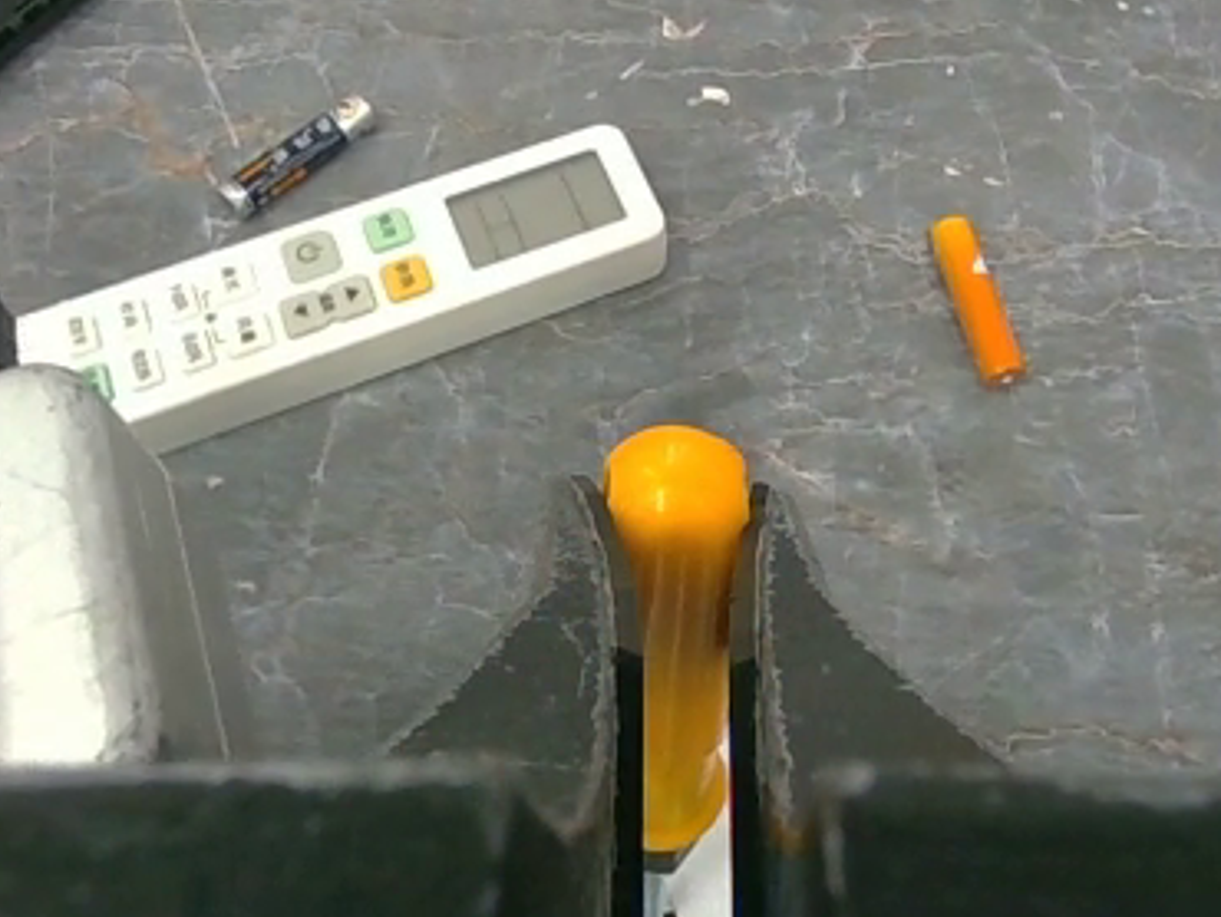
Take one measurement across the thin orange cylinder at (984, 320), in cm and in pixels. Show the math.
Actual span ≈ 4.3 cm
Endpoints: (945, 217), (1008, 384)
Span in the image = √((1008 - 945)² + (384 - 217)²) = 178 px
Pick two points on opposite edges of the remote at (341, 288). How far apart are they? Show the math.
Actual span ≈ 3.7 cm
Endpoints: (319, 220), (371, 376)
Span in the image = √((371 - 319)² + (376 - 220)²) = 164 px
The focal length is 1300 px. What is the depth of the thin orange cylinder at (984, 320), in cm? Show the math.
Distance = focal length × actual span / span in the image = 1300 × 4.3 / 178 = 31.4 cm
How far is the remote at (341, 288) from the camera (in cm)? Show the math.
Distance = focal length × actual span / span in the image = 1300 × 3.7 / 164 = 29.3 cm
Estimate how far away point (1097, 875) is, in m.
0.035
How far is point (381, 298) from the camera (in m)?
0.284
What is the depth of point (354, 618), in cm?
27.0
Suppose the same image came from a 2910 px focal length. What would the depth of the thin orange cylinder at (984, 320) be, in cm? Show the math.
Distance = focal length × actual span / span in the image = 2910 × 4.3 / 178 = 70.3 cm
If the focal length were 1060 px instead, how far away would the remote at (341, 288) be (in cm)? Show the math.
Distance = focal length × actual span / span in the image = 1060 × 3.7 / 164 = 23.9 cm
